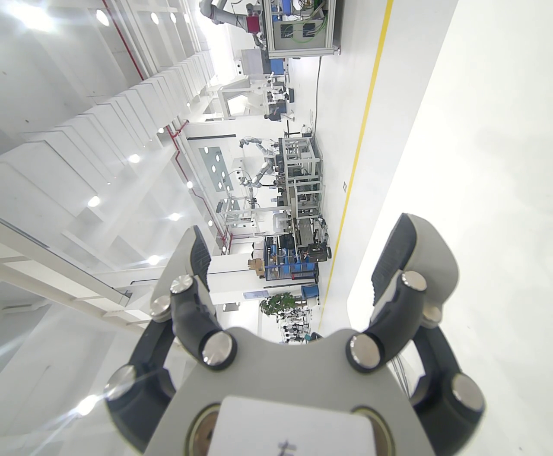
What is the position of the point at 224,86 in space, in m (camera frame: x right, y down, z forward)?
(-2.036, -3.729, 5.655)

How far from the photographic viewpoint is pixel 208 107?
608.5 centimetres

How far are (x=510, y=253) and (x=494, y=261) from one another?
0.020 m

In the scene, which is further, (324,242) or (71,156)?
(324,242)

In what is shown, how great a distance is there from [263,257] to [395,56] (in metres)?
5.415

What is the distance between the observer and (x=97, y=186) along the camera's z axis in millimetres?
2681

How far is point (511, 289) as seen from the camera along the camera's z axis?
0.194 metres

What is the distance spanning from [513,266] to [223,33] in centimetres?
719.9

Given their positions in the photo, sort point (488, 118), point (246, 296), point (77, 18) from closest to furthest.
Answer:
point (488, 118), point (77, 18), point (246, 296)

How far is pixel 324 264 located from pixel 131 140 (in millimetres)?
4555

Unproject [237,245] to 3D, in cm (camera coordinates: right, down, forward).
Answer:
(-201.7, 117.0, 692.1)

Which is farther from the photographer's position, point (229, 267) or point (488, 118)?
point (229, 267)

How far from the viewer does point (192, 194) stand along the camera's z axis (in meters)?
5.960

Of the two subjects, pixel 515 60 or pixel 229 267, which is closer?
pixel 515 60

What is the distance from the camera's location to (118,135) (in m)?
2.952

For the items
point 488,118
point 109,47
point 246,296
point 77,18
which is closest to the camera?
point 488,118

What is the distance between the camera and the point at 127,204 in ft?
11.146

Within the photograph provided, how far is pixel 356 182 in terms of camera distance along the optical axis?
2.410 meters

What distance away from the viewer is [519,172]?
179 millimetres

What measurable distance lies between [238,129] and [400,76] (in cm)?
541.9

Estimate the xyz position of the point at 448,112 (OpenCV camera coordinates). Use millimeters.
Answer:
(197, -128, 245)

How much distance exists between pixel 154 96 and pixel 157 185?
6.182 feet

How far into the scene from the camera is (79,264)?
284.0 cm
